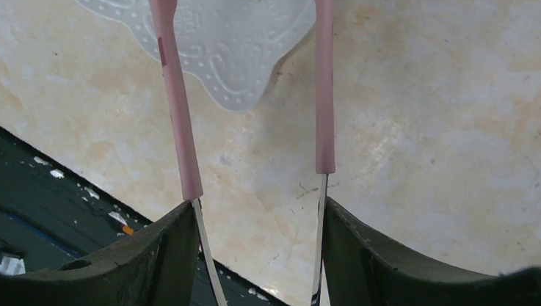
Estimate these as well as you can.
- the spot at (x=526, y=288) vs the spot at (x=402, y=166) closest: The spot at (x=526, y=288).
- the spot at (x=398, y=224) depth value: 9 inches.
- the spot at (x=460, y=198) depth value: 8 inches.
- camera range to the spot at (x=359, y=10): 8 inches.
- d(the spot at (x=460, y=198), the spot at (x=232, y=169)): 6 inches.
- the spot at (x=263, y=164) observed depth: 9 inches.
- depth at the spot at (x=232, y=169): 9 inches.
